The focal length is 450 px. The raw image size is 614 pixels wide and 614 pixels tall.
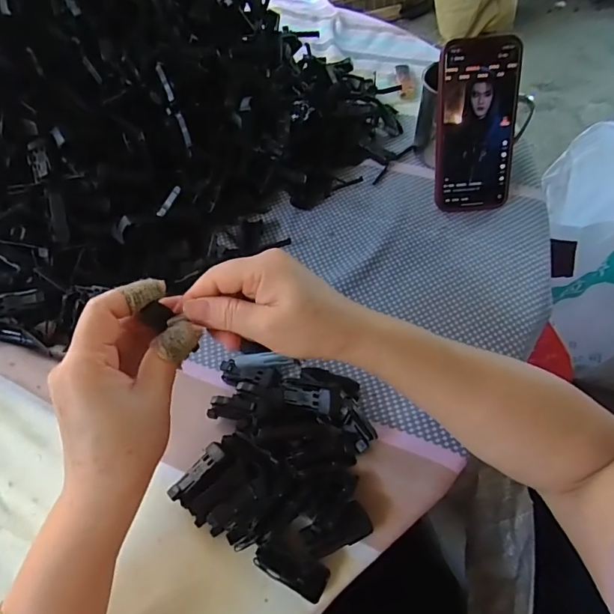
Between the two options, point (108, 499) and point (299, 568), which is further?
point (299, 568)

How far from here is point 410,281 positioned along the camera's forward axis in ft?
1.410

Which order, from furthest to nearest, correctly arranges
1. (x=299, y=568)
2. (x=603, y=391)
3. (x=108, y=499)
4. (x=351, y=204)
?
(x=603, y=391), (x=351, y=204), (x=299, y=568), (x=108, y=499)

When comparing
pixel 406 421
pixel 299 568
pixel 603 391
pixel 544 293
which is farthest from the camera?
pixel 603 391

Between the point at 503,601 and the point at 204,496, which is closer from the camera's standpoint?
the point at 204,496

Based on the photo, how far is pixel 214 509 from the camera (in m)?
0.300

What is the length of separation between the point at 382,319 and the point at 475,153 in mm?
278

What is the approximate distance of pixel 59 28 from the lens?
439 mm

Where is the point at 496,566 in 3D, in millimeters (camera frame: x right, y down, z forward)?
(200, 273, 475)

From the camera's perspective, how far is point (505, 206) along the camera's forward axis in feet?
1.604

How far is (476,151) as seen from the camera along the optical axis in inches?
18.31

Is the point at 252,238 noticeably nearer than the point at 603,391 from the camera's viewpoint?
Yes

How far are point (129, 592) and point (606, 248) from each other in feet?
2.803

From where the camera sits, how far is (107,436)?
0.231 metres

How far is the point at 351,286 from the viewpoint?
425mm

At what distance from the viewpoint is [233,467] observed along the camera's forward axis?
0.312 meters

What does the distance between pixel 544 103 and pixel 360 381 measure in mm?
2420

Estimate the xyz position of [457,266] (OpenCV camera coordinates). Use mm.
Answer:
(148, -40, 442)

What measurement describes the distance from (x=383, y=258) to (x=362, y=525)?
247 millimetres

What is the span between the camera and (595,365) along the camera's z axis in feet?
3.715

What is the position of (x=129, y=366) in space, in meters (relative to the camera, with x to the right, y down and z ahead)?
(-0.106, 0.035, 0.268)

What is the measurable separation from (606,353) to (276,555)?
1.105 m

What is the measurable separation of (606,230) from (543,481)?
0.587 meters
